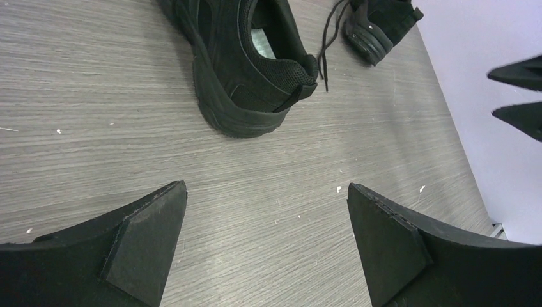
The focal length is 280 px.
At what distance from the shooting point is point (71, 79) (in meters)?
0.222

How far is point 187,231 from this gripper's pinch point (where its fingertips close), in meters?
0.126

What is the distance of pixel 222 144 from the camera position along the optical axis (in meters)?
0.288

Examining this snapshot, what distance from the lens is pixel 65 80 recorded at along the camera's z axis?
0.219m

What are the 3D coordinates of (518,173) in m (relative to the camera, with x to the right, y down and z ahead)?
(0.583, 0.044, 0.643)

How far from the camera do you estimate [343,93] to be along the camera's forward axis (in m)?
0.446

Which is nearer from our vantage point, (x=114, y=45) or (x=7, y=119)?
(x=7, y=119)

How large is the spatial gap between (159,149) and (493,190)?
31.09 inches

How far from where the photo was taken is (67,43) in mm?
228

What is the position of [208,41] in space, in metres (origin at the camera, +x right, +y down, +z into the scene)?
(-0.056, -0.101, 0.247)

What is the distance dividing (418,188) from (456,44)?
0.454m

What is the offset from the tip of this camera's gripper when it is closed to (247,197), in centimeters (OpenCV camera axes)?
(-2.2, 2.6, 13.7)

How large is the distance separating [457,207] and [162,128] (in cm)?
60.0

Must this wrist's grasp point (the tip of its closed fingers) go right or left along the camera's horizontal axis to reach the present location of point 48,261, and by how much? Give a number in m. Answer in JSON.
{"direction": "left", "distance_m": 0.043}

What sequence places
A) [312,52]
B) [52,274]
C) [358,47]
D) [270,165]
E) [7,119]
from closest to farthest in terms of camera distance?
[52,274] < [7,119] < [270,165] < [312,52] < [358,47]

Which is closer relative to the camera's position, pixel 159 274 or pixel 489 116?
pixel 159 274

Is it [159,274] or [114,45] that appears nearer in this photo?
[159,274]

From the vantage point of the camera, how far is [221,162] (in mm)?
281

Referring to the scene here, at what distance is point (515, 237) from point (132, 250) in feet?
2.918

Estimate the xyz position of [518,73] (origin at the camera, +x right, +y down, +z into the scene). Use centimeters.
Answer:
(30.6, -10.0, 33.8)

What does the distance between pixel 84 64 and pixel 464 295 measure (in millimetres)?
284

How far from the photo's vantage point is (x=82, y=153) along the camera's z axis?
0.696 feet

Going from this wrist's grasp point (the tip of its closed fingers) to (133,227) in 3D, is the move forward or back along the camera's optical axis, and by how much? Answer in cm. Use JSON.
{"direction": "back", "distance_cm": 5.8}

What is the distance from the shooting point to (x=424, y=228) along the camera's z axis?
8.2 centimetres

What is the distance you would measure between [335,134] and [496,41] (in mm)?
554

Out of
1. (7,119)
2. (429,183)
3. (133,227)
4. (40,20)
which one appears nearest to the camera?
(133,227)

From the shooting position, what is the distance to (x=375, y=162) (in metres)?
0.443
